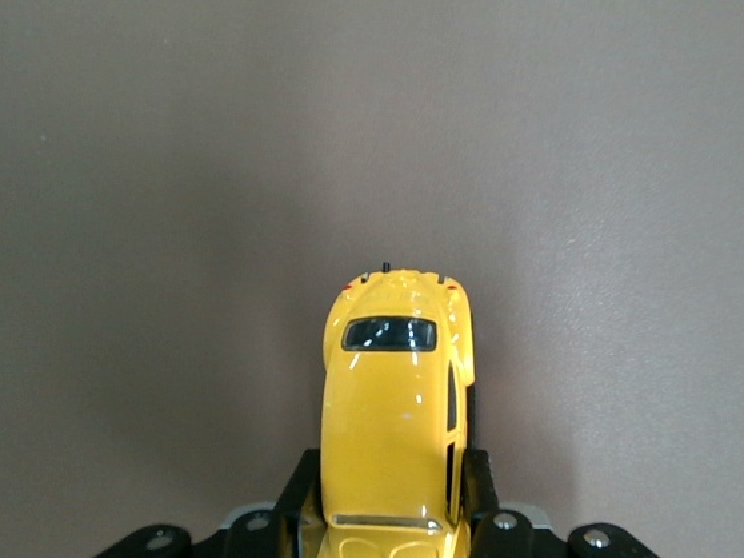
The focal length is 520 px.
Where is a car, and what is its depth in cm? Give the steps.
Pixel: (398, 343)
Edges: (321, 429), (470, 433)
Apparent span = sqrt((470 - 321)^2 + (433 - 429)^2) = 149 px
Actual span ≈ 4.3 cm
Depth = focal length * actual span / apparent span = 520 * 4.3 / 149 = 15.0 cm
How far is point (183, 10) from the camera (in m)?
0.19
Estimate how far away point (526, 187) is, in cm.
17.2
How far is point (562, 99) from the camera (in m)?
0.17
